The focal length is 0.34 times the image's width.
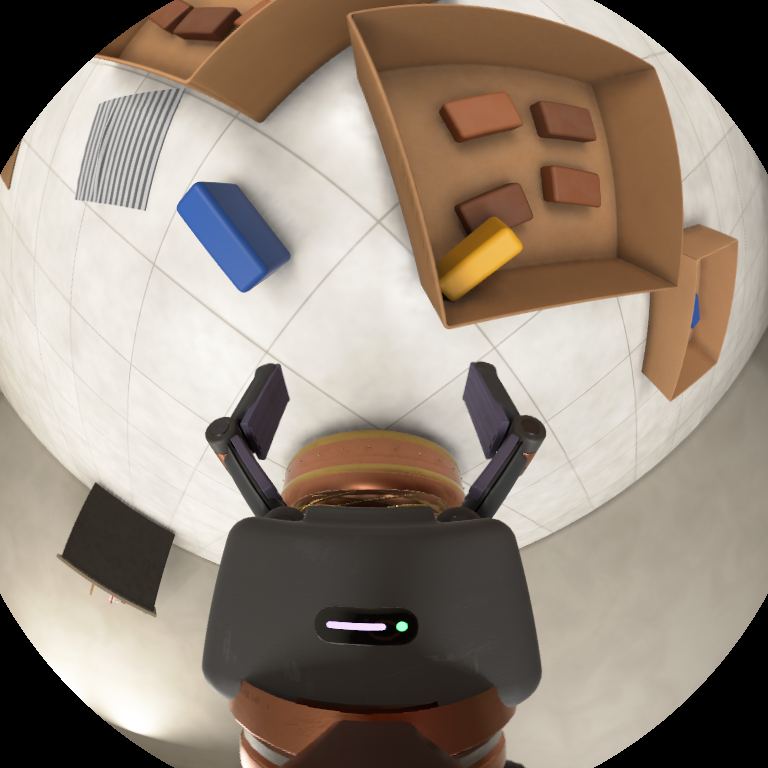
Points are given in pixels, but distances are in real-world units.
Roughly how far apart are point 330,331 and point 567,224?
0.527 meters

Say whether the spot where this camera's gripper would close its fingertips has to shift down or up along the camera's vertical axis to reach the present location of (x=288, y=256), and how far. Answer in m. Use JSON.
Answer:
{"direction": "up", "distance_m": 0.214}

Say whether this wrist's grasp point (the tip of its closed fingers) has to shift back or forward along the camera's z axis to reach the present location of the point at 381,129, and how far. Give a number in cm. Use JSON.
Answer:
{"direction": "forward", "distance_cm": 9.8}

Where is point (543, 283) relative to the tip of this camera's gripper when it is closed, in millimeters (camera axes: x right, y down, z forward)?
(254, -155, 203)

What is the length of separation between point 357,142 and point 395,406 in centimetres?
55.8

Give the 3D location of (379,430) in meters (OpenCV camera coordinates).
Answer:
(-0.011, 0.114, 0.640)

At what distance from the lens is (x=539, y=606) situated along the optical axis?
3.721 feet

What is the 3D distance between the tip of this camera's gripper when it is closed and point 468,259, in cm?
25.0

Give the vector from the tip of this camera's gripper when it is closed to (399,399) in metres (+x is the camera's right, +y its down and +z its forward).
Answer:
(0.041, 0.038, 0.481)

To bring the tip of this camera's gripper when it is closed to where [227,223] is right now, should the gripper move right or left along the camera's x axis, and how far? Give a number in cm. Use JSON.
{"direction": "left", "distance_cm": 20.5}

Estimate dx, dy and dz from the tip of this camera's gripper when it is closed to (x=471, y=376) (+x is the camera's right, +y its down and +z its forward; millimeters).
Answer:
(48, -2, -10)

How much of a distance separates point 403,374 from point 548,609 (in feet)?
6.431

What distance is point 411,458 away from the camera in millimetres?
593

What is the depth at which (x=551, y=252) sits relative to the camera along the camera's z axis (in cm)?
39.7

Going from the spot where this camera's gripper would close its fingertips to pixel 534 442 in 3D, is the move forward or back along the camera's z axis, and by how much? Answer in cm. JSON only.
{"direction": "back", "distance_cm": 5.1}

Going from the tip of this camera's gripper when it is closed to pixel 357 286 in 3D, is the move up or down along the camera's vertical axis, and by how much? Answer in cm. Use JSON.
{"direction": "up", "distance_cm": 17.5}

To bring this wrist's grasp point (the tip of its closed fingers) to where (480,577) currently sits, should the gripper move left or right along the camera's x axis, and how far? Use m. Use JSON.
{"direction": "right", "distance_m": 0.024}

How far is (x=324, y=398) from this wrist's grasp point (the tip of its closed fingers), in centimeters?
49.4

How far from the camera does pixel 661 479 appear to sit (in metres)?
0.976

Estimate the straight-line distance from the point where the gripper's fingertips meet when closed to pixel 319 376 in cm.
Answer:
45.8
